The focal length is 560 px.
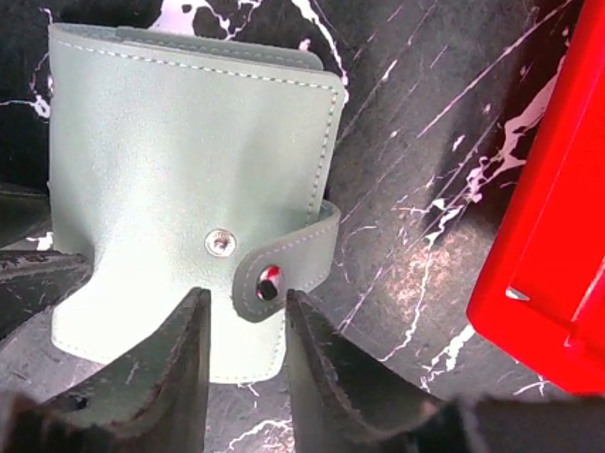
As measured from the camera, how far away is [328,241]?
0.16 metres

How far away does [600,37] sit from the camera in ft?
0.42

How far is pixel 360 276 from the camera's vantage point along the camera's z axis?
0.609 feet

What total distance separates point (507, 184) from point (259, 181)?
0.08 m

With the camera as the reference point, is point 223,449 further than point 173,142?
Yes

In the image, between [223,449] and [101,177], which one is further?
[223,449]

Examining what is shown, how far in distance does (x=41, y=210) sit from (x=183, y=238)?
46 millimetres

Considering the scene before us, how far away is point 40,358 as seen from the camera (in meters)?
0.20

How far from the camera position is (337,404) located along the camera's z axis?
7.6cm

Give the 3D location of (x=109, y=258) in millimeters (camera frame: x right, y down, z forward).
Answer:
(-58, 10, 163)

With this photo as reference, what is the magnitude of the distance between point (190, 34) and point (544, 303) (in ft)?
0.39

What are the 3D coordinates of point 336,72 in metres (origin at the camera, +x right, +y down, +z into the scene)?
(0.009, -0.043, 0.159)

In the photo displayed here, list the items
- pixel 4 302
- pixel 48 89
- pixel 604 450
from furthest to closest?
1. pixel 48 89
2. pixel 4 302
3. pixel 604 450

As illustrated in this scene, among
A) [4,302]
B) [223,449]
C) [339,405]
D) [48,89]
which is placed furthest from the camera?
[223,449]

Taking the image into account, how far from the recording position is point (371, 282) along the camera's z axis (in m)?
0.19

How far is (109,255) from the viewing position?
0.16 m

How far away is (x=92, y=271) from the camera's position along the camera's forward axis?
0.541 feet

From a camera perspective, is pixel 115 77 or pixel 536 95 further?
pixel 536 95

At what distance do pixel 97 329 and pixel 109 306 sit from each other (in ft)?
0.04

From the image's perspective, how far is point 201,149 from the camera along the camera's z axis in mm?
148

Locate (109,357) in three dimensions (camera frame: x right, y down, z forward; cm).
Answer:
(-6.4, 4.4, 17.9)

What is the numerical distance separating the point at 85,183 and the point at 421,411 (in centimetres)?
11.8

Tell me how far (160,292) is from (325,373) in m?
0.09
